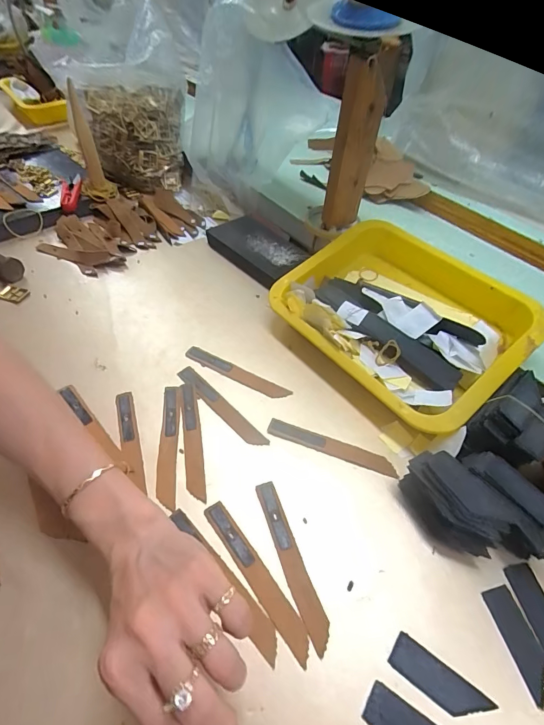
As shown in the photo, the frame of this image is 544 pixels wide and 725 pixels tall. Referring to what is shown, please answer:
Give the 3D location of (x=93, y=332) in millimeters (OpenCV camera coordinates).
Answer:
(-211, -35, 443)

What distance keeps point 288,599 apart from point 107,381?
0.27 m

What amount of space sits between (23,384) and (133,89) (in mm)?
540

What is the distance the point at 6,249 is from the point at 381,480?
0.57 meters

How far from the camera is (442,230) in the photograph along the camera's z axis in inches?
21.93

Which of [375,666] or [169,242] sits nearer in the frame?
[375,666]

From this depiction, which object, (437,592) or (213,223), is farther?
(213,223)

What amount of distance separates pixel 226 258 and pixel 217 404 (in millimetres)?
251

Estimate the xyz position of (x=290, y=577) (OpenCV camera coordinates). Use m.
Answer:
(0.014, 0.164, 0.286)

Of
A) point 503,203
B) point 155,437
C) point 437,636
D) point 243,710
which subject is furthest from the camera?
point 503,203

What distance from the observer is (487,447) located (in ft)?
1.05

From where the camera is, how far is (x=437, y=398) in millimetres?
375

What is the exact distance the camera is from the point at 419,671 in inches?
9.97

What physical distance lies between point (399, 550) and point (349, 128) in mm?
455

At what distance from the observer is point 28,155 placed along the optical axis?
64.4 centimetres

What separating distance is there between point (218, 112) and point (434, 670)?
0.78 m

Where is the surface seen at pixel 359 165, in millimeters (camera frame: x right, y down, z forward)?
(111, -250, 474)

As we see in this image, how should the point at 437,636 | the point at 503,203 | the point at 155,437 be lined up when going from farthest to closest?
the point at 503,203 > the point at 155,437 > the point at 437,636

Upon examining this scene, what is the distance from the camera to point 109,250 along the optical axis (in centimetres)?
52.2

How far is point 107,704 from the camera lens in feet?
0.78

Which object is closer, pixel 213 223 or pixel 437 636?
pixel 437 636

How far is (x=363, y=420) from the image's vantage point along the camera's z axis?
15.05 inches

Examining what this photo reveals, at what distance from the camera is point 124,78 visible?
22.89 inches
